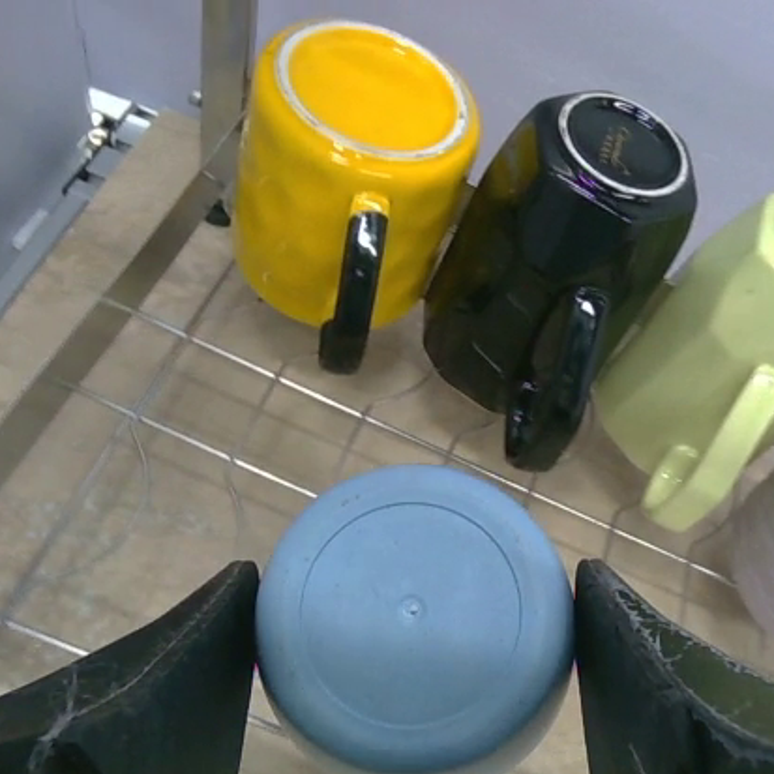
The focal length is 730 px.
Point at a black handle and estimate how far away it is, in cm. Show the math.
Position in the image: (542, 411)
Edge pixels: (532, 469), (574, 290)
Span in pixels = sqrt((574 - 532)^2 + (469 - 290)^2) = 184 px
True span ≈ 6.9 cm
Distance from the camera = focal length * true span / span in pixels = 730 * 6.9 / 184 = 27.4 cm
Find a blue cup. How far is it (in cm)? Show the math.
Position in the image: (418, 600)
Edge pixels: (257, 632), (572, 632)
Span in pixels = 572 - 257 = 315 px
True span ≈ 5.4 cm
Distance from the camera = focal length * true span / span in pixels = 730 * 5.4 / 315 = 12.5 cm
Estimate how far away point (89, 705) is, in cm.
7.8
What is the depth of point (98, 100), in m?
0.404
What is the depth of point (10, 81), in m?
0.332
